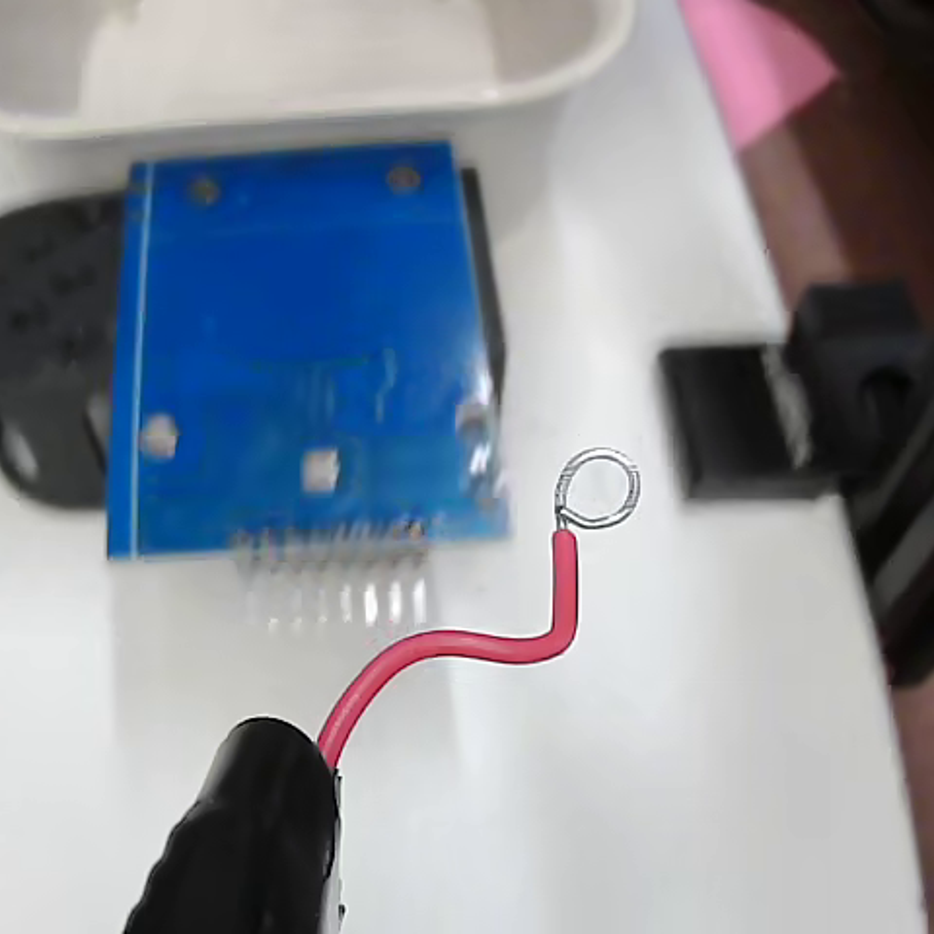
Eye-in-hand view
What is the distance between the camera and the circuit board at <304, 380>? 0.301 m.
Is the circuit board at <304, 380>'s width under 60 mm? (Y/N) N.
